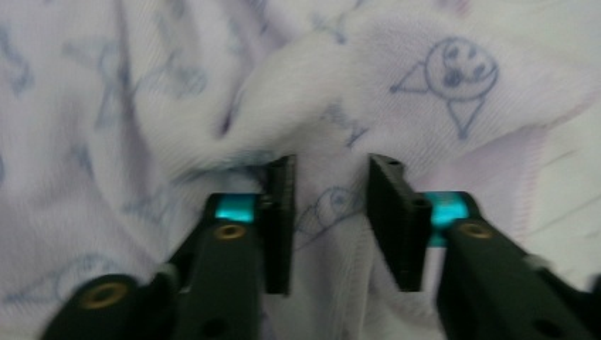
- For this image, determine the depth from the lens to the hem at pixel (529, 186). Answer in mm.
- 113 millimeters
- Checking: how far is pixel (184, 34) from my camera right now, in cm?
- 15.2 centimeters
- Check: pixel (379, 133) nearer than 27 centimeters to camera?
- Yes
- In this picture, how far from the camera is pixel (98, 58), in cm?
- 14.1 centimeters
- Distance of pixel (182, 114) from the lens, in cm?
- 12.5 centimeters
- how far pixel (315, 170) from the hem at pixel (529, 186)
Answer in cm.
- 7.9 centimeters
